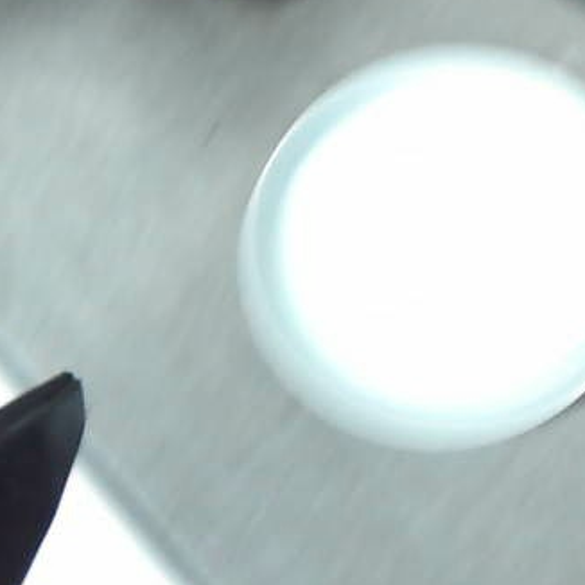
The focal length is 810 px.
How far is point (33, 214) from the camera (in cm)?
43.3
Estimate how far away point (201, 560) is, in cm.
35.4
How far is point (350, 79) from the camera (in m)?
0.403
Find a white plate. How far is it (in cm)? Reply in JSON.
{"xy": [451, 244], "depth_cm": 37.7}
